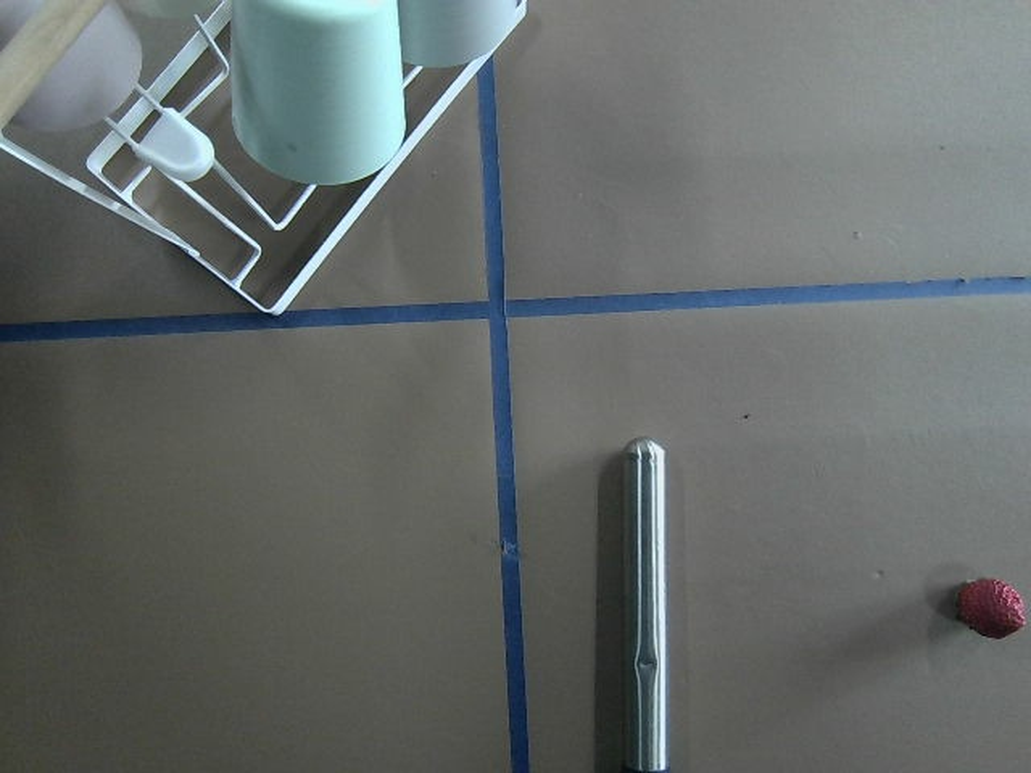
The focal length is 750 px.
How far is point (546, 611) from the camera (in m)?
0.412
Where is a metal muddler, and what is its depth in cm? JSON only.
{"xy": [650, 744], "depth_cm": 39.1}
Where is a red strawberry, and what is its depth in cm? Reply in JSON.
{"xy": [989, 603], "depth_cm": 39.4}
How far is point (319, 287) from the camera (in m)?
0.416
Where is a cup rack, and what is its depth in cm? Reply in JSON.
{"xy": [266, 248], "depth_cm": 41.4}
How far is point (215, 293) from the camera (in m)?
0.414
